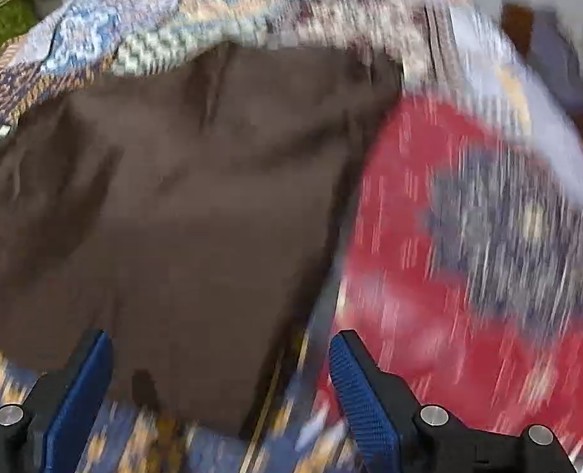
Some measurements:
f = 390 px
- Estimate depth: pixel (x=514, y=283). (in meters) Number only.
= 0.154
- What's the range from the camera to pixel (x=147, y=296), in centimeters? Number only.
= 16.6
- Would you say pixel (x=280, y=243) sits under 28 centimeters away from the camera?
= yep
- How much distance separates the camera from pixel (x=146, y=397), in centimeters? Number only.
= 14.5
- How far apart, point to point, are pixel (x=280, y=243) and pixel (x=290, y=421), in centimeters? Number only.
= 7.7
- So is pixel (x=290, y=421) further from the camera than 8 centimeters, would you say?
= yep
